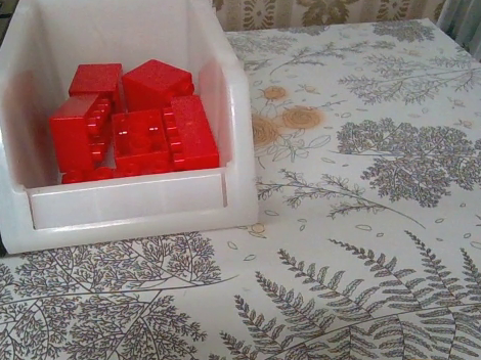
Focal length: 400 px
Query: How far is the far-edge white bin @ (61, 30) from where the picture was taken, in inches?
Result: About 10.7 in.
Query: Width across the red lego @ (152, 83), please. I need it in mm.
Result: About 45 mm.
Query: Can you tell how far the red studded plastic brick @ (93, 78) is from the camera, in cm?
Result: About 26.6 cm.
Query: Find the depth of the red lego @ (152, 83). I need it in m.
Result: About 0.265 m.
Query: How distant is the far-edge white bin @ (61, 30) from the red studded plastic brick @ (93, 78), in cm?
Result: About 4.3 cm.
